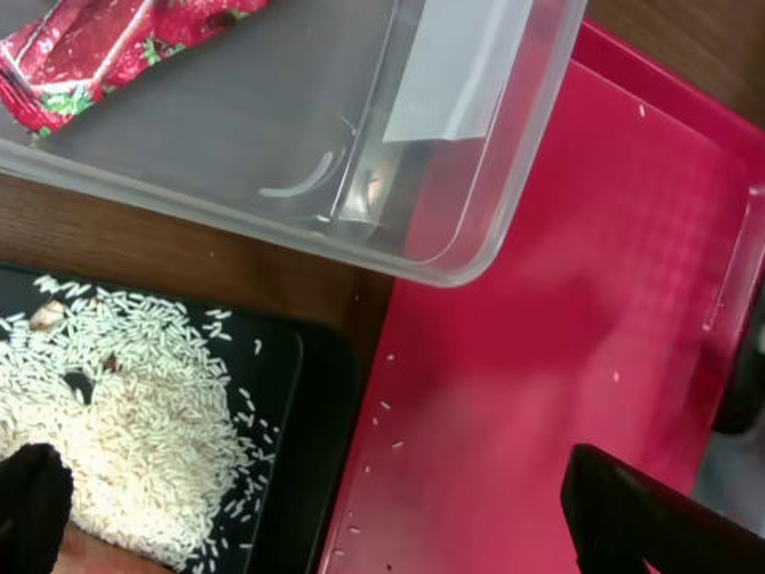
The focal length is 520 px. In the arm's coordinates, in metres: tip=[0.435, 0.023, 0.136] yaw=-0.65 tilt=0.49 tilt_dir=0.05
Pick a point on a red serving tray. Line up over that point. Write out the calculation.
Red serving tray: at (558, 356)
Going straight down, the gripper lands at: (190, 319)
Error right in the image ≈ 0.225 m
Error up in the image ≈ -0.040 m
Image right, in the arm's axes = (cos(yaw), sin(yaw)) = (cos(-0.65), sin(-0.65)) = (0.796, -0.605)
Image up, in the arm's axes = (-sin(yaw), cos(yaw)) = (0.605, 0.796)
Move = error right * image right + error up * image up = 0.225 * (0.796, -0.605) + (-0.040) * (0.605, 0.796) = (0.155, -0.168) m
New position = tip + move = (0.435, 0.023) + (0.155, -0.168) = (0.590, -0.145) m
Distance to move = sqrt(0.155^2 + (-0.168)^2) = 0.229 m
Lined up already (within 0.02 m)? 0.229 >= 0.02, so no
